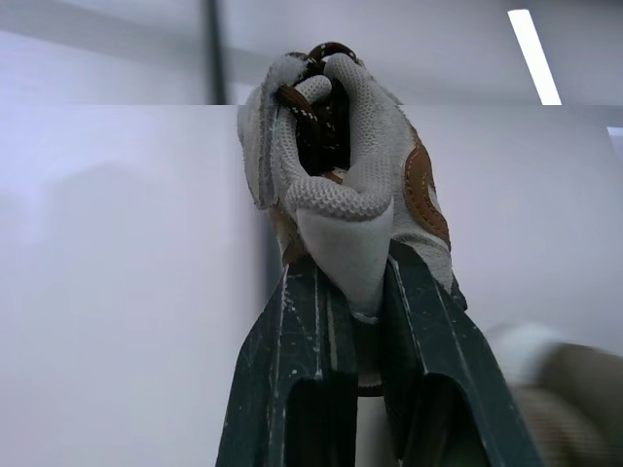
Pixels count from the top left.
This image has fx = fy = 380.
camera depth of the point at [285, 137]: 84 millimetres
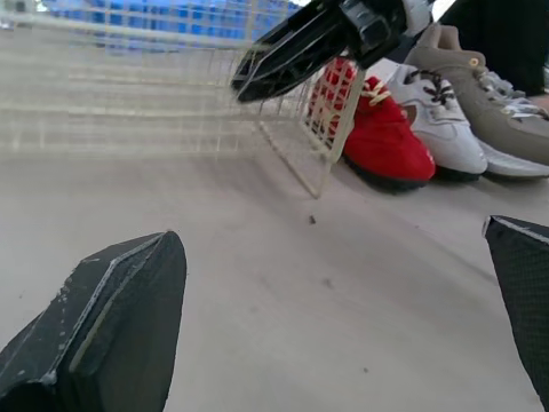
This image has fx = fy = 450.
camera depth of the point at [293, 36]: 271 millimetres
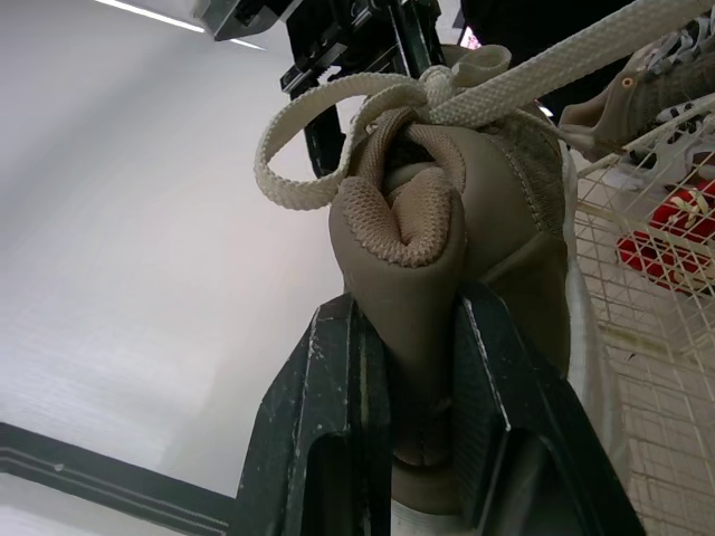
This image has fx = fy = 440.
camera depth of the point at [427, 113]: 111 millimetres
